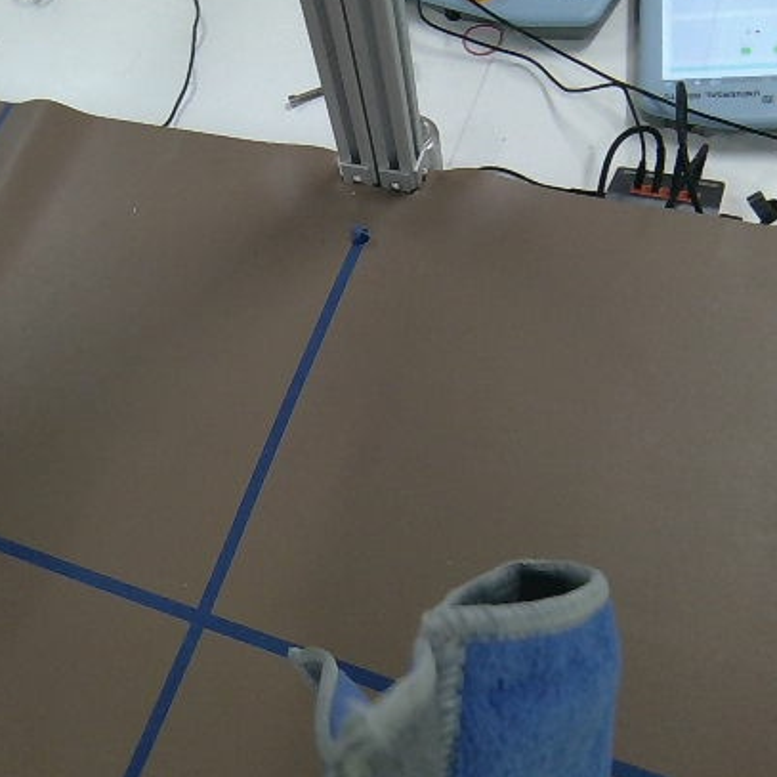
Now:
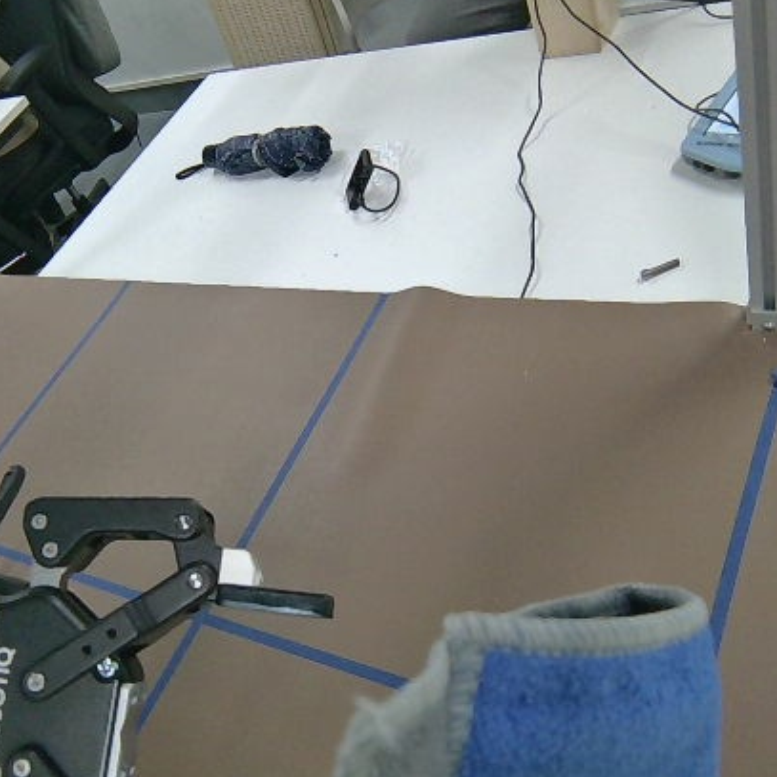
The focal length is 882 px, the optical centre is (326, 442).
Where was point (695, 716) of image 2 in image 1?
moved
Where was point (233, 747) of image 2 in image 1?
out of view
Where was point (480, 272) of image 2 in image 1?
[137, 78]
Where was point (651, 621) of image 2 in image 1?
moved
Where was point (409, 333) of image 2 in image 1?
[27, 154]
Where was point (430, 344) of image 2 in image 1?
[46, 170]
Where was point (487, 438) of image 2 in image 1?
[87, 281]
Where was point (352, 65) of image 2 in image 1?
out of view
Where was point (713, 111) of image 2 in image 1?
out of view
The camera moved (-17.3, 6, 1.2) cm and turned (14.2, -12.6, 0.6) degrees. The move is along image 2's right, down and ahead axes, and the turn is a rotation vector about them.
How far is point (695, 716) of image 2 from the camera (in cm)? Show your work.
Match in image 1: it moved, so can't triangulate
Estimated depth ~ 16.5 cm
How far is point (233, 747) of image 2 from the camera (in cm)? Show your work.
Match in image 1: out of view, so can't triangulate
Estimated depth ~ 67.6 cm
